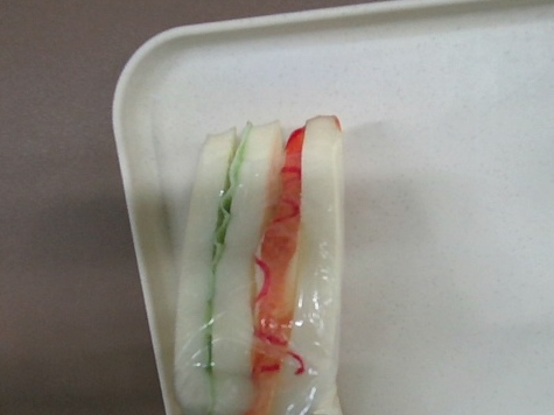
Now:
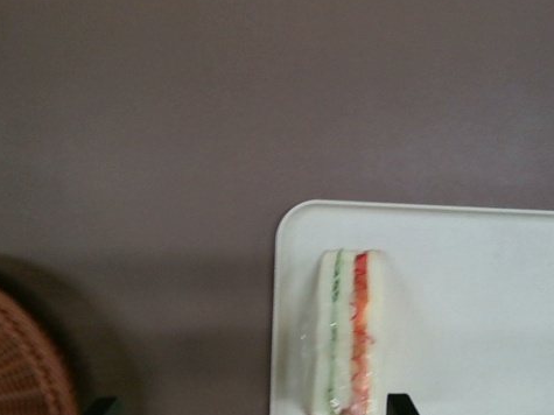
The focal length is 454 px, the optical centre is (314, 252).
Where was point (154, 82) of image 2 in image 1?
out of view
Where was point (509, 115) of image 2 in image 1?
out of view
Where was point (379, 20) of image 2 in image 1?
out of view
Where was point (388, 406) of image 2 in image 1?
on the gripper
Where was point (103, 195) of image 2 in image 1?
out of view
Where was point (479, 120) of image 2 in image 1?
out of view
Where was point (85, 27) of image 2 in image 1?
out of view
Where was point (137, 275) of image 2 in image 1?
out of view
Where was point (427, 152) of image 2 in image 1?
out of view
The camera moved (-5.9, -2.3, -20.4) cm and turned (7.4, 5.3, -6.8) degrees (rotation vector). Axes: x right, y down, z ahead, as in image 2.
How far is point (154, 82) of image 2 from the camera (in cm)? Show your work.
In image 1: out of view, so can't triangulate
Estimated depth: about 38.6 cm
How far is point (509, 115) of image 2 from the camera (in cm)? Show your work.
In image 1: out of view, so can't triangulate
Estimated depth: about 38.0 cm
